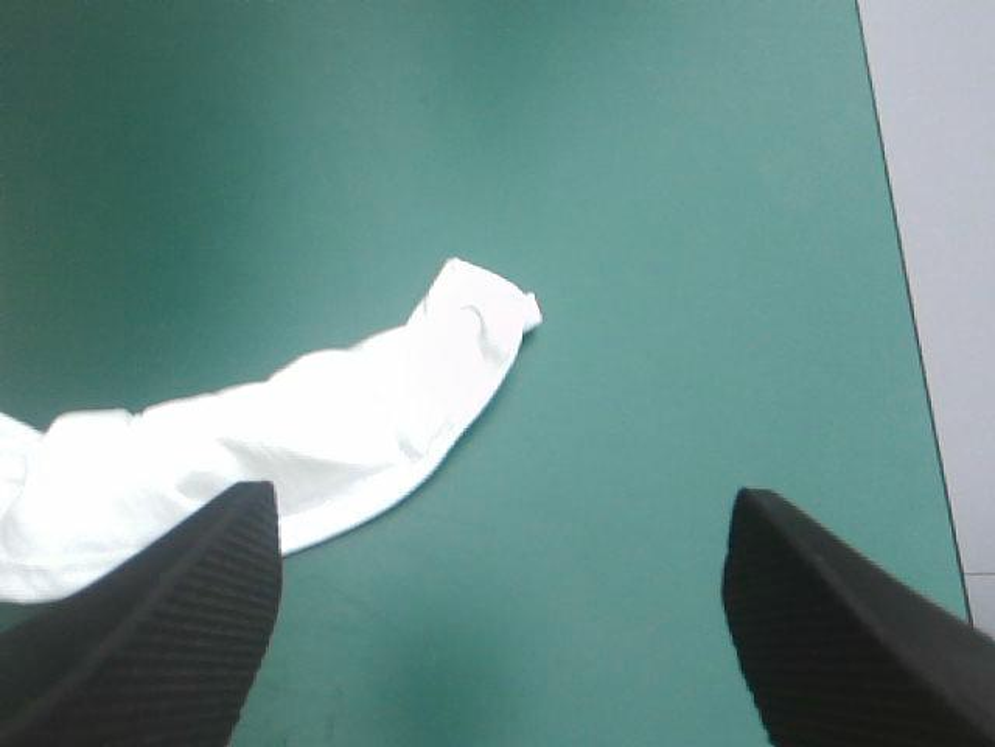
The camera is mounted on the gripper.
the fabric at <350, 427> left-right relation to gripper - Left.
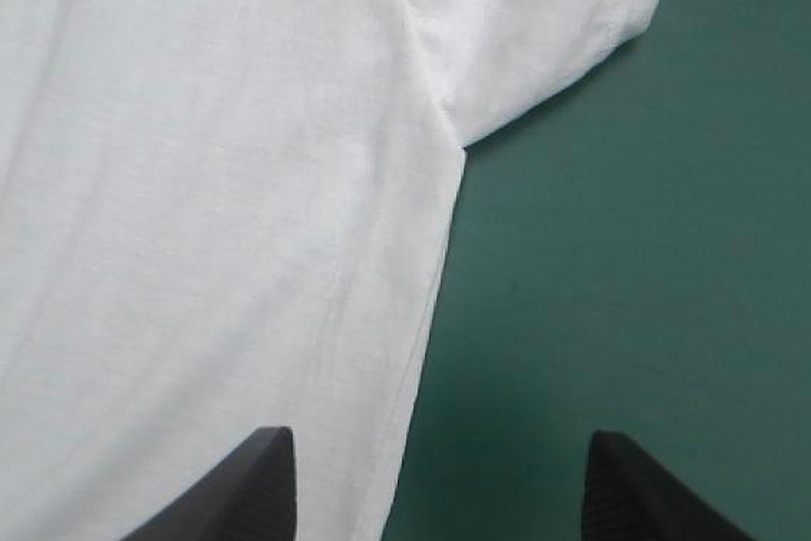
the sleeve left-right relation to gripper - Right.
